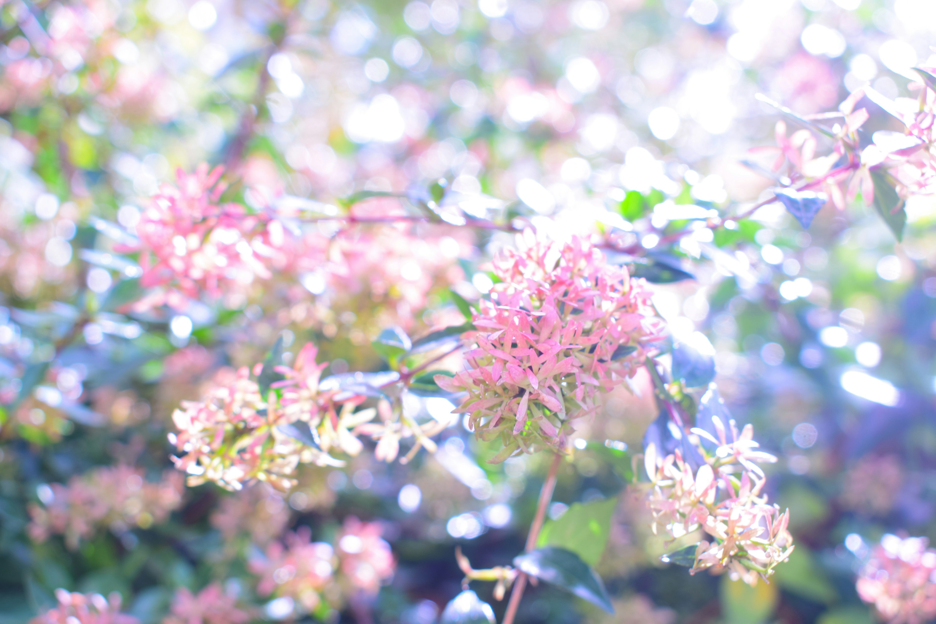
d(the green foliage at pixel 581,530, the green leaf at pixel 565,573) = 0.035 m
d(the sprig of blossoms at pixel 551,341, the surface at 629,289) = 0.037 m
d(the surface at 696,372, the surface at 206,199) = 0.205 m
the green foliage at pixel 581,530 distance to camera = 0.313 m
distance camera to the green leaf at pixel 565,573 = 0.281 m
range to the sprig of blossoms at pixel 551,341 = 0.215 m
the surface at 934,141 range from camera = 0.232 m
